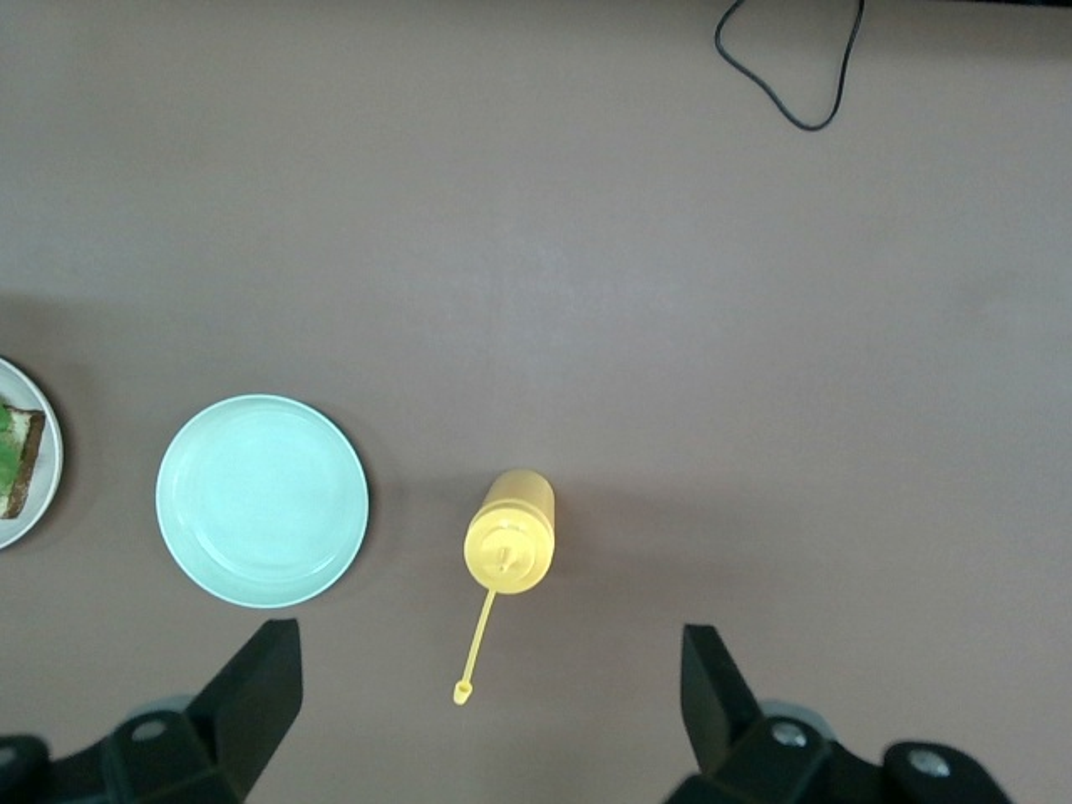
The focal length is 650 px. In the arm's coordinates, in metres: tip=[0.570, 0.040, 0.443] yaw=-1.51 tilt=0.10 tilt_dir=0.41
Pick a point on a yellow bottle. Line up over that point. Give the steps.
Yellow bottle: pixel (511, 528)
Spot straight below the gripper: (540, 456)
Offset right in the picture ≈ -0.017 m
Offset up in the picture ≈ -0.031 m
Picture right, in the arm's axes = (cos(yaw), sin(yaw)) = (cos(-1.51), sin(-1.51)) = (0.061, -0.998)
Picture up, in the arm's axes = (-sin(yaw), cos(yaw)) = (0.998, 0.061)
Move = offset right × picture right + offset up × picture up = -0.017 × (0.061, -0.998) + (-0.031) × (0.998, 0.061) = (-0.032, 0.015) m
New position = tip + move = (0.570, 0.040) + (-0.032, 0.015) = (0.538, 0.055) m
Distance to move = √((-0.032)² + 0.015²) = 0.035 m
Lined up already (within 0.02 m)? 0.035 ≥ 0.02, so no
